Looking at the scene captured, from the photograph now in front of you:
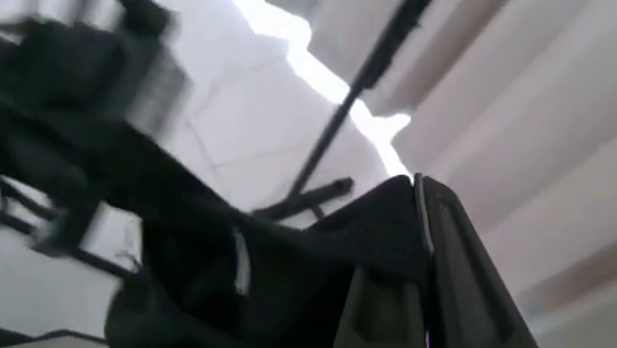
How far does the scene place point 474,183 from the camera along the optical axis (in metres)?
1.12

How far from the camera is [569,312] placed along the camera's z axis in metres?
0.99

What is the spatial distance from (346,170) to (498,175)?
0.39 m

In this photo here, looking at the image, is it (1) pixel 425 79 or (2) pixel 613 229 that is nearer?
(2) pixel 613 229

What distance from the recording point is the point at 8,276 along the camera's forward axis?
93.6cm

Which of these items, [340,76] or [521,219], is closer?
[521,219]

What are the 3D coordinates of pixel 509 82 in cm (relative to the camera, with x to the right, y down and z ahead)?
(42.6, -19.6, 100.0)

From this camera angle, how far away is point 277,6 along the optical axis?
1.50 meters

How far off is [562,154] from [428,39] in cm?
45.7

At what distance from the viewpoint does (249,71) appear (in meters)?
1.34

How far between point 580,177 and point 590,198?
0.151ft

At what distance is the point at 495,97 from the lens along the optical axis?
1037mm

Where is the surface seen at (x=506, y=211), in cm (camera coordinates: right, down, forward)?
(45.2, 8.4, 106.4)

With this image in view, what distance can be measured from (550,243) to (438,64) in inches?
19.91

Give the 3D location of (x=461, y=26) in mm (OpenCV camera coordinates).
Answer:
(351, -339, 1103)

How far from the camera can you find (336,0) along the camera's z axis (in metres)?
1.38

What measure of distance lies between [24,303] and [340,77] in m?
0.94

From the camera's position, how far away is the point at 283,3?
150.3 cm

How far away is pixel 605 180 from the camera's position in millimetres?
856

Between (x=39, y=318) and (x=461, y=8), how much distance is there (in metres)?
1.05

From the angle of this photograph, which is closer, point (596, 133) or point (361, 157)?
point (596, 133)
